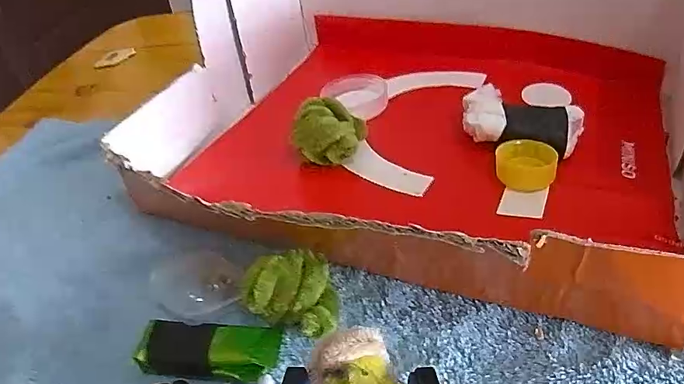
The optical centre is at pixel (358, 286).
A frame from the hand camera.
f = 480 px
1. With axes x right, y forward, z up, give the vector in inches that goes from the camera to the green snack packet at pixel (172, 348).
(-2.8, 6.8, -1.3)
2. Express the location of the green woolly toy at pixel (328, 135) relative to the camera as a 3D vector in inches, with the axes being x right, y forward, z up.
(-0.5, 9.0, 2.4)
